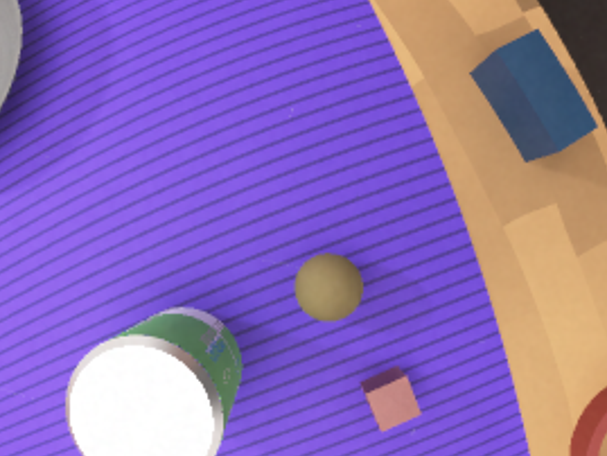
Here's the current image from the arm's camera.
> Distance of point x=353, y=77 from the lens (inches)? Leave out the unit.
12.6
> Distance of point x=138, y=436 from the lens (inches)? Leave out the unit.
7.8
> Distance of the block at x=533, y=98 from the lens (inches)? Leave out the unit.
11.0
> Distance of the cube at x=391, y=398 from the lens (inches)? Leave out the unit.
11.3
